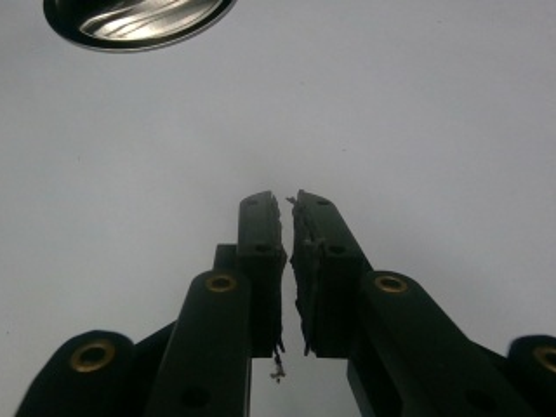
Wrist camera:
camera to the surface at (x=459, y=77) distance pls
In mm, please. The depth is 233 mm.
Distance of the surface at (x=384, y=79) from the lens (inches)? Its depth is about 9.1 in.
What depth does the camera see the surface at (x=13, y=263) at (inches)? Close to 6.7 in.
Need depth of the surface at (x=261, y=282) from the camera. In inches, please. I'd say 3.2 in.
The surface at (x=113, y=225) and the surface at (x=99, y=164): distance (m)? Just about 0.040 m.
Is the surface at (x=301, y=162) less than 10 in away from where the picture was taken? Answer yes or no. Yes.
